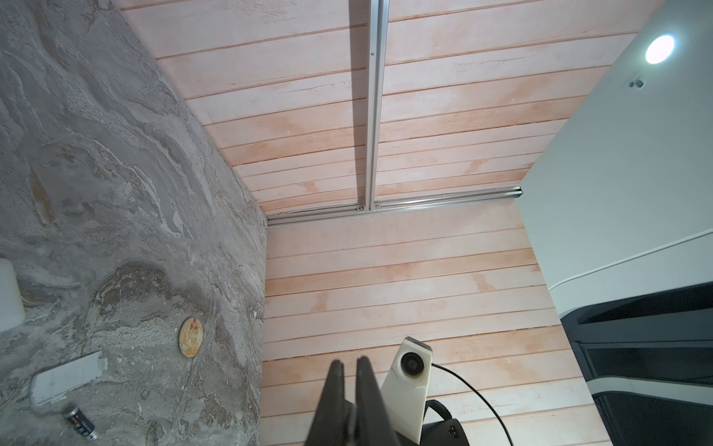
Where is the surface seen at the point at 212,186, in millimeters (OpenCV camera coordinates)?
(-296, -90, 545)

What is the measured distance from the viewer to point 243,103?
53.8 cm

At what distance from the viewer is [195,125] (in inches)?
19.73

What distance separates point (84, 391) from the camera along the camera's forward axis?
253 mm

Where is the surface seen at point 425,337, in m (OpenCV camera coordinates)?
(0.241, 0.316, 0.791)

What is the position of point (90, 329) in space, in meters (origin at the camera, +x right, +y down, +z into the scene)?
(-0.277, 0.099, 0.266)

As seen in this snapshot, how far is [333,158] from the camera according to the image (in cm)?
72.7

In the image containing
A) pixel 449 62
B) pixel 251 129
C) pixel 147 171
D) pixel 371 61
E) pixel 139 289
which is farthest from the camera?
pixel 251 129

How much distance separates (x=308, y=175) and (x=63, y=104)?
21.24 inches

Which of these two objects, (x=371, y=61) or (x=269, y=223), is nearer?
(x=371, y=61)

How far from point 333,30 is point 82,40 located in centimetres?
34.5

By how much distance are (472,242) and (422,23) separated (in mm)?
666

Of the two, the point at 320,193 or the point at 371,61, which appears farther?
the point at 320,193

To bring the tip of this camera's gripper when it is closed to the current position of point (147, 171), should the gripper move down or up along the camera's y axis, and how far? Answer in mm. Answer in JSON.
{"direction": "up", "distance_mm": 133}

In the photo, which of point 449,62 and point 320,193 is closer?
point 449,62

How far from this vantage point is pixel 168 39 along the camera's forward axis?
417mm

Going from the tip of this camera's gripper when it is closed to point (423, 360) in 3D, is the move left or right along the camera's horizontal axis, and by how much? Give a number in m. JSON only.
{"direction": "right", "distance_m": 0.074}

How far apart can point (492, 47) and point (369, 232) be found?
1.942 ft

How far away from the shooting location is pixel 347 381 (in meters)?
0.75

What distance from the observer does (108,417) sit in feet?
0.90

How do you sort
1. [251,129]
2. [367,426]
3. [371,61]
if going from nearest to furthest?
[367,426], [371,61], [251,129]

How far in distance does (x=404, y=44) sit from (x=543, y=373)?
90.8 cm

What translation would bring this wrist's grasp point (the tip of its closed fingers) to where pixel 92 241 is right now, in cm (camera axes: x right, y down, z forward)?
(-28.5, -4.0, 18.4)

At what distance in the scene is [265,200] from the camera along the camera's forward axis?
2.801 feet

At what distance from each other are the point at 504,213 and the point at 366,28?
0.78 meters

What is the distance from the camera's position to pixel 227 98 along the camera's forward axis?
52.2 cm

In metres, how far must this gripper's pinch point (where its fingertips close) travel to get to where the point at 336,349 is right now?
0.76
